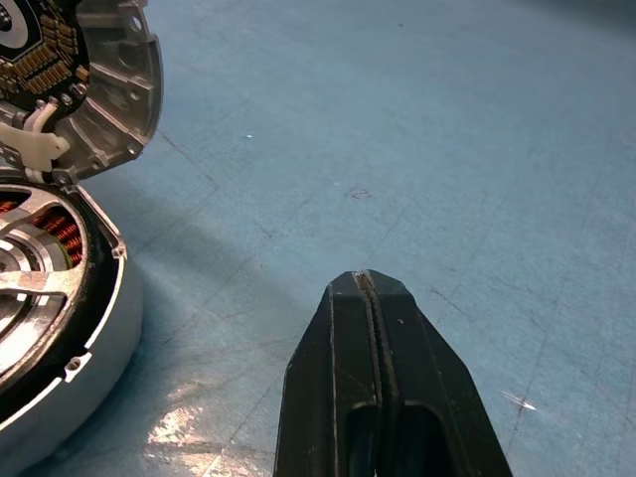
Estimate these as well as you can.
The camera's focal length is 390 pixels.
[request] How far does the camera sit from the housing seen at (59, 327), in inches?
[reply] 3.9
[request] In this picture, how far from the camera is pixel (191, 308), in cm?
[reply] 14.1
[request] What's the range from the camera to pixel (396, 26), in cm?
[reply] 28.9
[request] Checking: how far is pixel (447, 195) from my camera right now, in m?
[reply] 0.183
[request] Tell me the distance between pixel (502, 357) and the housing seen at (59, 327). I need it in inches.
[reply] 5.4
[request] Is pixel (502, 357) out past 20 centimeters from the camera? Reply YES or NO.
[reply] NO
